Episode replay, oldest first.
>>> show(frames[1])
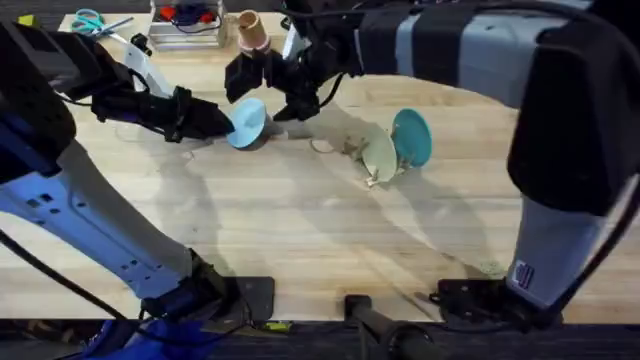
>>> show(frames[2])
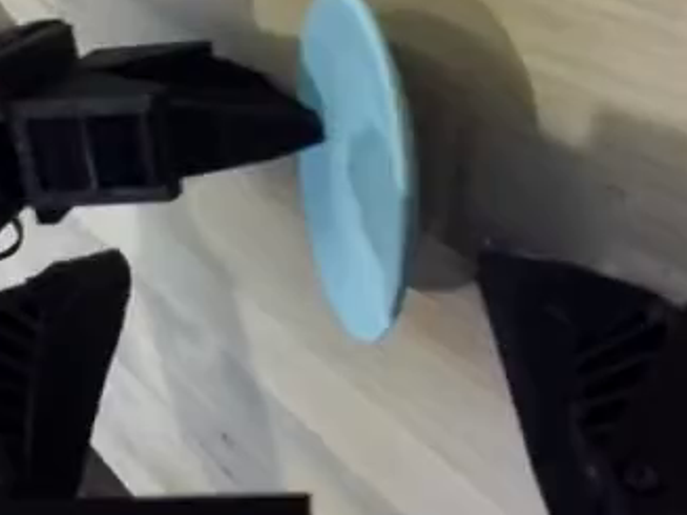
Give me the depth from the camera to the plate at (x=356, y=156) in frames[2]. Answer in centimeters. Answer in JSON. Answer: {"value_cm": 25.6}
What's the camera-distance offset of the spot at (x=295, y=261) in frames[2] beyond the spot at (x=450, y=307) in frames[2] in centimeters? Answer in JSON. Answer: {"value_cm": 5.8}
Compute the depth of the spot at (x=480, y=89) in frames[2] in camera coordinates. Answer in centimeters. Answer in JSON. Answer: {"value_cm": 23.9}
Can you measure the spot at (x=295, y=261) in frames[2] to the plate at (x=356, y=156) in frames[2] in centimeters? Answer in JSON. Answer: {"value_cm": 9.3}
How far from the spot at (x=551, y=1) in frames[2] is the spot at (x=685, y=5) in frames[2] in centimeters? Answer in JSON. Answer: {"value_cm": 3.6}
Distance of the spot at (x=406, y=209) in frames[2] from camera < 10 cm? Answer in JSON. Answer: {"value": false}
